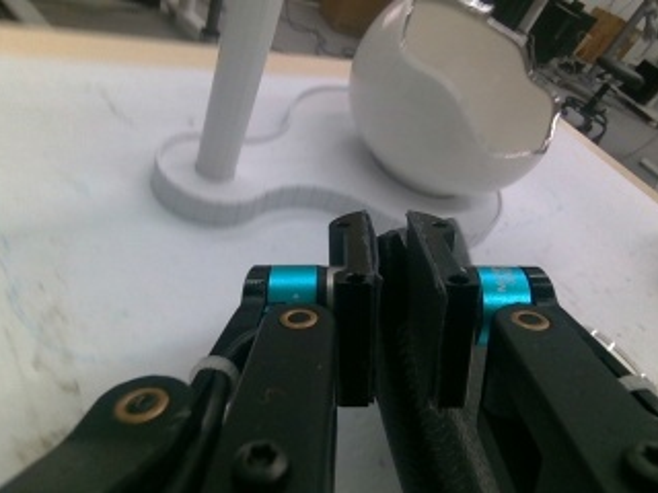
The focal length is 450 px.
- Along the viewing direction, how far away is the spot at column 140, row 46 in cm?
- Looks like 34.0 centimeters.
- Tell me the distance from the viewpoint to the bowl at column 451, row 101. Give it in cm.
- Looks like 22.5 centimeters.
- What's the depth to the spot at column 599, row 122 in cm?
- It's roughly 298.1 centimeters from the lens.
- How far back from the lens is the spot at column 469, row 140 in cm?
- That's 23.3 centimeters.
